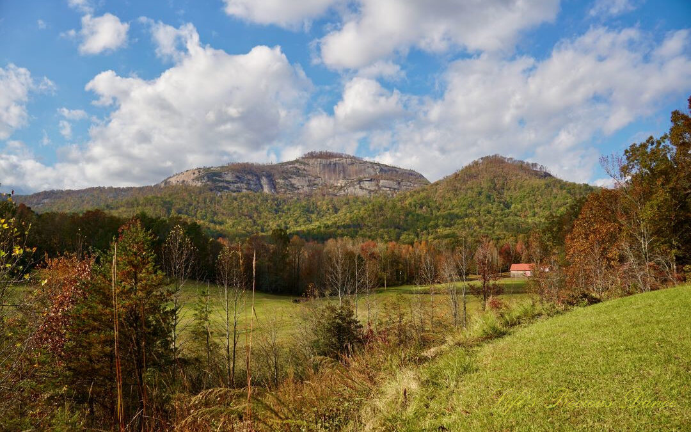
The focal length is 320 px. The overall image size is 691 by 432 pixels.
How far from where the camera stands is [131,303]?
8625 millimetres

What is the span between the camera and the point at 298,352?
2116 cm

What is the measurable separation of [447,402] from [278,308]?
1665 inches

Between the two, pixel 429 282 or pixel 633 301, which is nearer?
pixel 633 301

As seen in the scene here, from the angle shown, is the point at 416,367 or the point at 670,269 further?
the point at 670,269

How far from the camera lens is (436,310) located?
35594 mm

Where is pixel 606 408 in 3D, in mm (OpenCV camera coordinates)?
(3235, 2376, 3926)

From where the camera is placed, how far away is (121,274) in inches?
444

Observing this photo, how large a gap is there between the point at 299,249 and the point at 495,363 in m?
67.7

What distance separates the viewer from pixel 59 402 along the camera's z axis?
35.9 feet

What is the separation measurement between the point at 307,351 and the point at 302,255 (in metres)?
51.3

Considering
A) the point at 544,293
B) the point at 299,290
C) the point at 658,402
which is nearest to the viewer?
the point at 658,402

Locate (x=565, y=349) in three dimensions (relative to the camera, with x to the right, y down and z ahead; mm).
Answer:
(4409, 2675, 6344)

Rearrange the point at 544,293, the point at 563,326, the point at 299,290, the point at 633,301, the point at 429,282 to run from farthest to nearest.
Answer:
the point at 299,290
the point at 429,282
the point at 544,293
the point at 633,301
the point at 563,326

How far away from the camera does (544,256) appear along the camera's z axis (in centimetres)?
4278

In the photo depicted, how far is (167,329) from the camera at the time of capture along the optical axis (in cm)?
1384

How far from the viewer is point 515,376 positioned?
211 inches

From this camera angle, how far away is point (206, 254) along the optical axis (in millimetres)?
60375

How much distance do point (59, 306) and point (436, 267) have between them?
57.7 m

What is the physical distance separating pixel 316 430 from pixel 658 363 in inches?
213

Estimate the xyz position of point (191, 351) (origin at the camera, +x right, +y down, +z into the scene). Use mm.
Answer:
(-9226, 8094, 19016)

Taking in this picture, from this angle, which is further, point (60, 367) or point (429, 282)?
point (429, 282)

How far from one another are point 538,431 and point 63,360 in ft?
50.0
